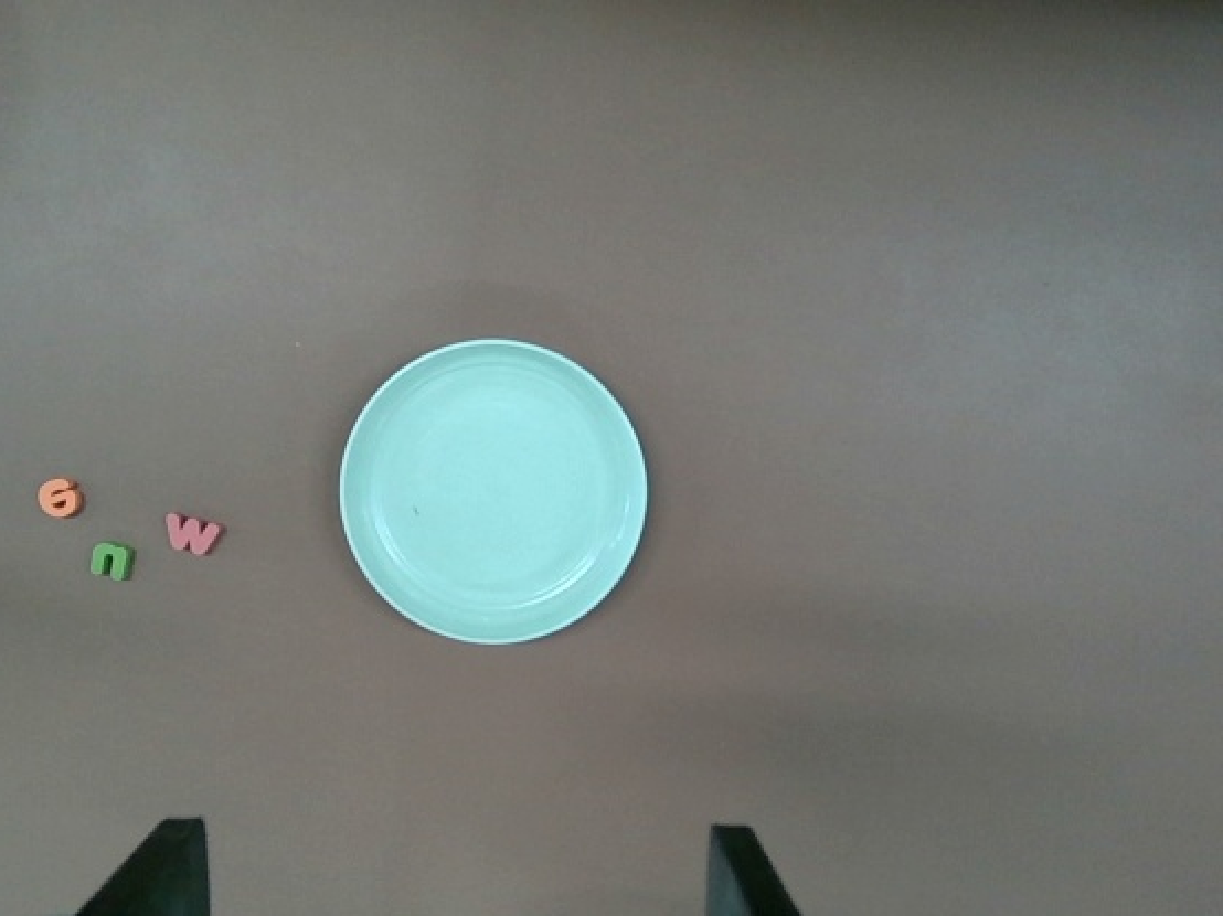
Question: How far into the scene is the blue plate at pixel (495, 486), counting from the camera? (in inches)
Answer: 22.6

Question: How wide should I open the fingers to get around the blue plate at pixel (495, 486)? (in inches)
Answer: 7.8

